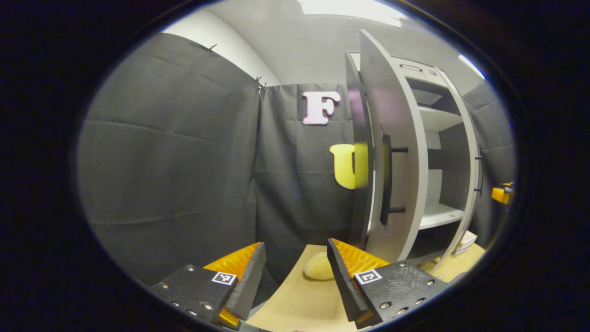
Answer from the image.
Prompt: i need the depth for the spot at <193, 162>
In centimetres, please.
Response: Around 56.3 centimetres.

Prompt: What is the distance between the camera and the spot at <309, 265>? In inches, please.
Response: I'd estimate 20.9 inches.

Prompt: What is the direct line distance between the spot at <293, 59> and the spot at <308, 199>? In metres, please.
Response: About 2.579 metres.

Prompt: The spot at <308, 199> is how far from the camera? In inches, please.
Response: Estimated at 35.5 inches.

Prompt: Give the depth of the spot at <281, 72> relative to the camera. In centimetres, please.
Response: Roughly 233.2 centimetres from the viewpoint.

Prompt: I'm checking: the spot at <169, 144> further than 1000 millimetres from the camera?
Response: No.

